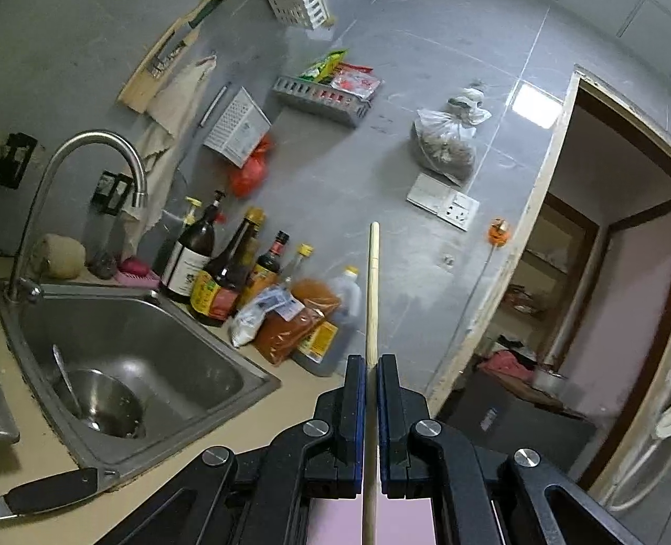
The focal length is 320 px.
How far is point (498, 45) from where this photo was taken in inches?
29.72

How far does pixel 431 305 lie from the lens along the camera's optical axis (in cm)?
74.8

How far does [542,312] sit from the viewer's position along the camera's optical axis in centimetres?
183.1

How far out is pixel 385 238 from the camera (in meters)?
0.781

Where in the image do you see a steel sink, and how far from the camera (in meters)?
(118, 349), 0.514 meters

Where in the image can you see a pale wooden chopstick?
[372,291]

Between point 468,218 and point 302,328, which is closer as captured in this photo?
point 302,328

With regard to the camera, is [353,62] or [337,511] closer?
[337,511]

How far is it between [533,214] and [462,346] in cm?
39.6

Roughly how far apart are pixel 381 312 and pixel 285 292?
0.236 meters

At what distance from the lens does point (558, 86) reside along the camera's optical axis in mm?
711

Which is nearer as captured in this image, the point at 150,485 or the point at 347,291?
the point at 150,485

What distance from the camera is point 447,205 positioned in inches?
29.52

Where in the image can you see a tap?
[43, 189]

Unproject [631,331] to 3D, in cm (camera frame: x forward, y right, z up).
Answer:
(100.6, 136.9, -26.6)

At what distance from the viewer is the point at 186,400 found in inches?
21.15

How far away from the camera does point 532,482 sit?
5.1cm

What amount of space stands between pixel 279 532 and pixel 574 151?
2205 millimetres

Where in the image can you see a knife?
(23,498)

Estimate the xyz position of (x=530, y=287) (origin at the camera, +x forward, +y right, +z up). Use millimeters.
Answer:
(1883, 1308, -96)

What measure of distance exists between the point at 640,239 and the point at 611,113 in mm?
924
